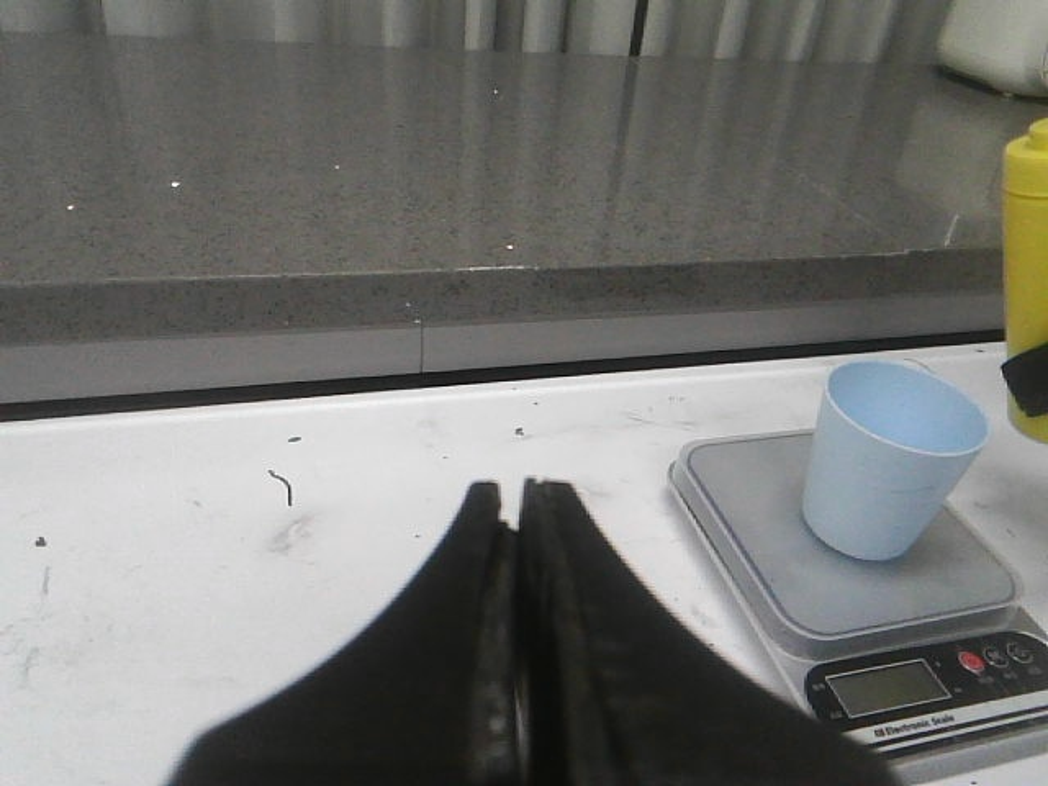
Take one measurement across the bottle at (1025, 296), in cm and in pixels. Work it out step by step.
Physical size: about 14.7 cm
Edges: (1025, 136), (1025, 433)
Apparent size = 433 - 136 = 297 px
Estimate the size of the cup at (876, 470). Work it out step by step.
Physical size: about 10.2 cm
Edges: (837, 550), (925, 372)
Apparent size = sqrt((925 - 837)^2 + (550 - 372)^2) = 199 px
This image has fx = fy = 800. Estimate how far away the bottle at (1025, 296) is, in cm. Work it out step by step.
Distance = focal length * physical size / apparent size = 800 * 14.7 / 297 = 39.6 cm
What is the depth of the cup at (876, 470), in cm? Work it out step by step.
Distance = focal length * physical size / apparent size = 800 * 10.2 / 199 = 41.0 cm
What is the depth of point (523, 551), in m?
0.114
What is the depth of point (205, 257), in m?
0.513
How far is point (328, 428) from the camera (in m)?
0.532
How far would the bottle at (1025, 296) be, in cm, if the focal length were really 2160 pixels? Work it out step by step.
Distance = focal length * physical size / apparent size = 2160 * 14.7 / 297 = 106.9 cm
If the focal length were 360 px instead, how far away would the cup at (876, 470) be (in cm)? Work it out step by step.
Distance = focal length * physical size / apparent size = 360 * 10.2 / 199 = 18.5 cm
